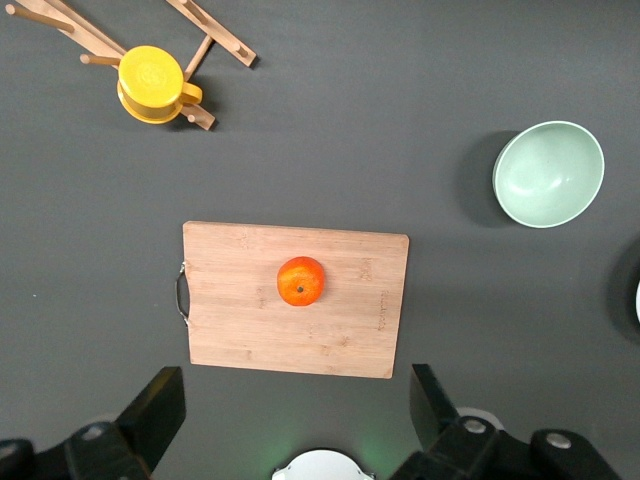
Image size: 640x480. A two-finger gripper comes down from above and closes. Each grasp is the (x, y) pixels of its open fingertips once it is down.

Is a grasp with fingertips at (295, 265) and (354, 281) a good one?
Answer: No

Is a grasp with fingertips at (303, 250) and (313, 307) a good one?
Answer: Yes

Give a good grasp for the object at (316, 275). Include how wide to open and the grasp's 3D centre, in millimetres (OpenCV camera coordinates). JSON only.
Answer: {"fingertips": [[271, 272], [330, 287]], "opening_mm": 86, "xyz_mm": [-32, 51, 552]}

